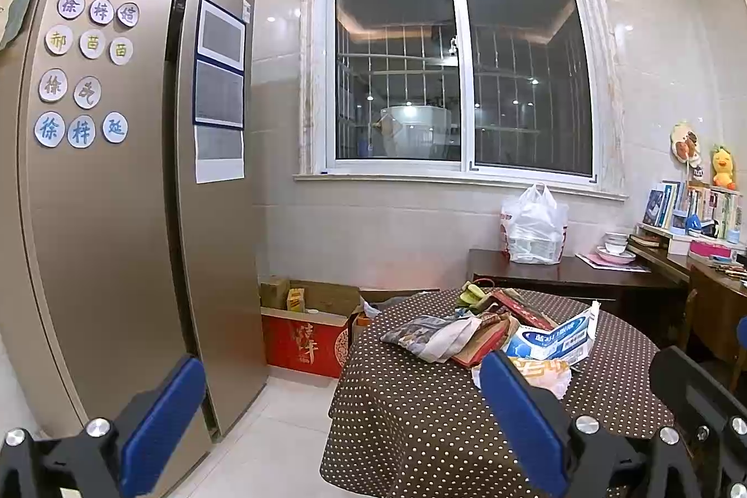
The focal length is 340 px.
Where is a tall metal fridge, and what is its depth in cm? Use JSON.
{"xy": [114, 194], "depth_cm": 65.5}
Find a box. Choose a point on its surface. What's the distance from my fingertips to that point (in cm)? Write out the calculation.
Where the fingertips would meet: pixel (342, 347), depth ≈ 13.1 cm
Box: pixel (299, 341), depth ≈ 155.6 cm
Forward = object depth - fingertip depth = 155.6 - 13.1 = 142.5 cm
Right of the fingertips ≈ -20.2 cm
Down from the fingertips ≈ 35.3 cm
Total distance = √(forward² + right² + down²) = √(142.5² + (-20.2)² + 35.3²) = 148.2 cm
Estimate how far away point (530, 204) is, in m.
1.161
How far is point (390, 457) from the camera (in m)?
0.386
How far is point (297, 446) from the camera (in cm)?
110.1
